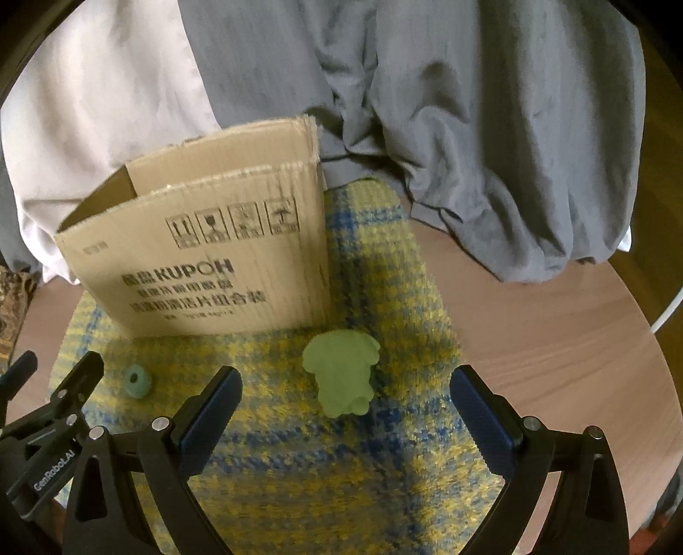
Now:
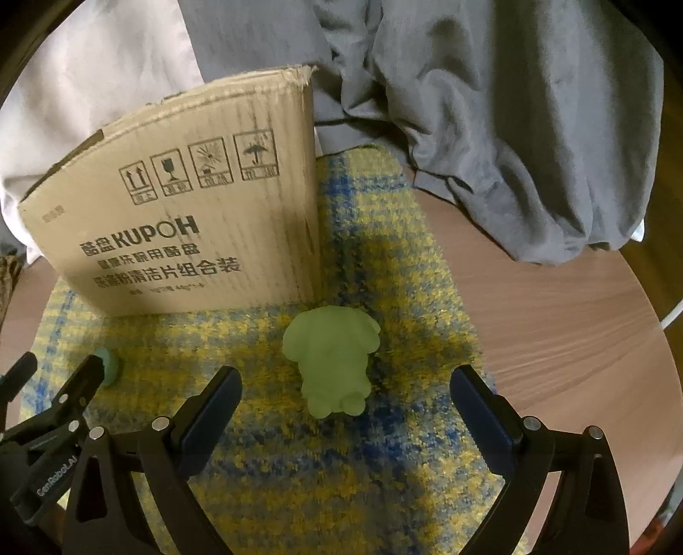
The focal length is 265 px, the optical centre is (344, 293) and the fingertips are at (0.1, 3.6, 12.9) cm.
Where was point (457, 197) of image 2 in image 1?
[449, 226]
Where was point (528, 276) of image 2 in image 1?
[515, 294]
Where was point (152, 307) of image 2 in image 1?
[184, 329]
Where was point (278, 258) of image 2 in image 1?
[297, 291]
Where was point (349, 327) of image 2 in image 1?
[356, 346]
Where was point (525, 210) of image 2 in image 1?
[510, 235]
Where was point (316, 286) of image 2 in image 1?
[327, 313]
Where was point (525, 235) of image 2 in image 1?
[509, 259]
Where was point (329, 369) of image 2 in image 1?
[340, 378]
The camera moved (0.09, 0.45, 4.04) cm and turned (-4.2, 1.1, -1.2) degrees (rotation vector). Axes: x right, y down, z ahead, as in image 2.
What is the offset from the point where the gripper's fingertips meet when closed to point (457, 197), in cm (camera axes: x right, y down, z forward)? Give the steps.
In image 1: (449, 226)
Lens distortion: too large to triangulate
Depth: about 28.0 cm
Right of the camera: about 13.5 cm
Down from the camera: about -11.4 cm
From the fingertips = (right, down, depth) - fingertips = (13.5, -11.4, 28.0) - (0.1, 3.6, 12.9) = (13.4, -15.0, 15.1) cm
Is that point where the fingertips would close? no
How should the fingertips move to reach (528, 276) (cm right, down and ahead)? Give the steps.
In image 1: (515, 294)
Lens distortion: too large to triangulate
Depth: about 22.9 cm
Right of the camera: about 19.4 cm
Down from the camera: about -1.8 cm
From the fingertips = (right, down, depth) - fingertips = (19.4, -1.8, 22.9) - (0.1, 3.6, 12.9) = (19.3, -5.4, 10.0) cm
Is that point where the fingertips would close? no
